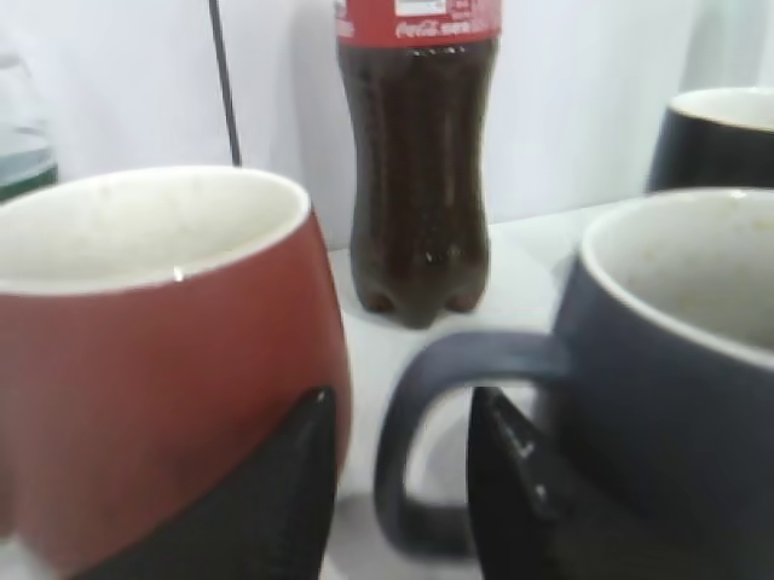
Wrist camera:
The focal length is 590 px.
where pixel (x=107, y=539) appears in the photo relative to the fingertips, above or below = Below.
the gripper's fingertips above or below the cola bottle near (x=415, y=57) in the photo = Below.
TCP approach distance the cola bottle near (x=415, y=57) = 11 centimetres.
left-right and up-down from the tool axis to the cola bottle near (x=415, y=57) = 1 centimetre right and 7 centimetres up.
